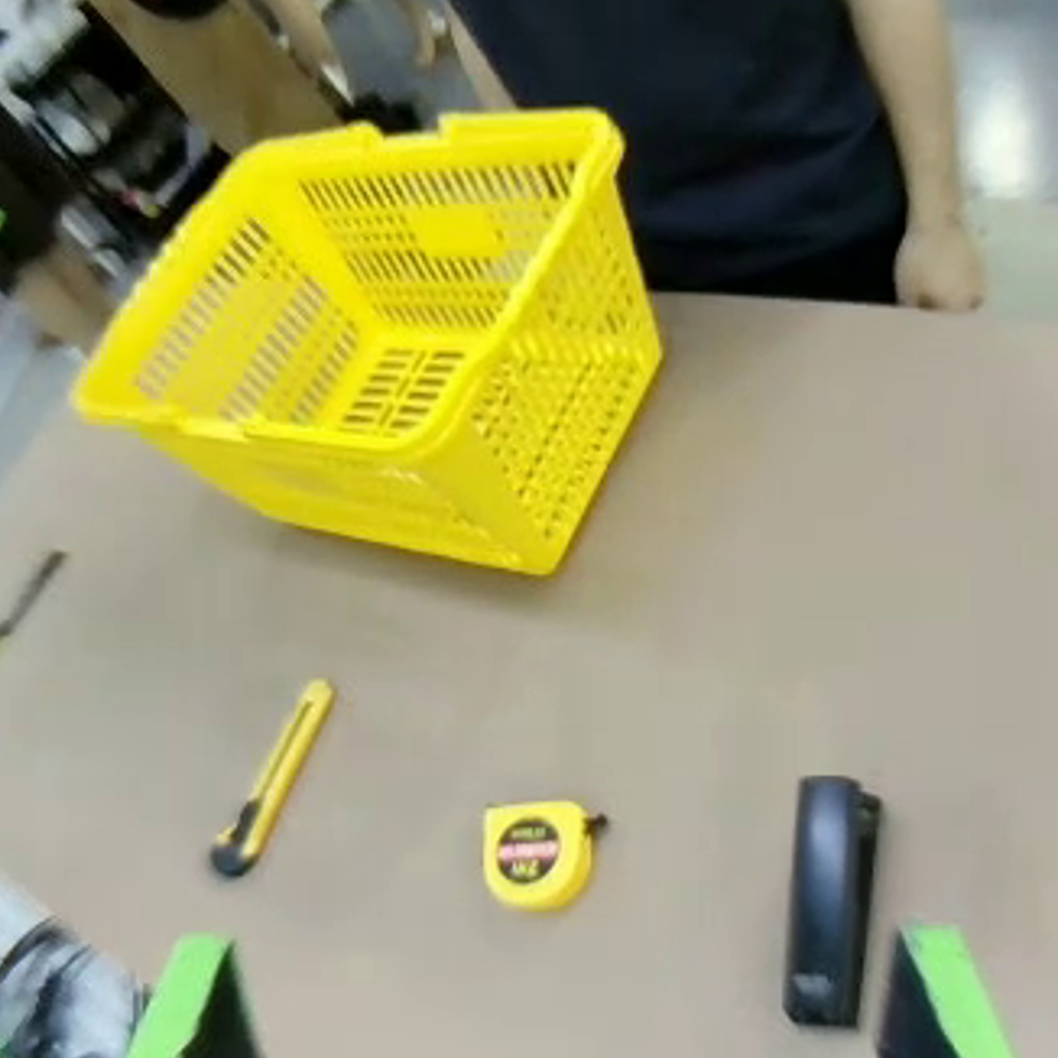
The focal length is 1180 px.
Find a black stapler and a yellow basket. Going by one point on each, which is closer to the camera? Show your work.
Black stapler: pixel (838, 819), depth ~ 52.4 cm
Yellow basket: pixel (394, 339), depth ~ 93.3 cm
Depths: 52.4 < 93.3
Answer: black stapler
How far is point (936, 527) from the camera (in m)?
0.643
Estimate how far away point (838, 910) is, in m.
0.515
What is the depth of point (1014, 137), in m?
2.022
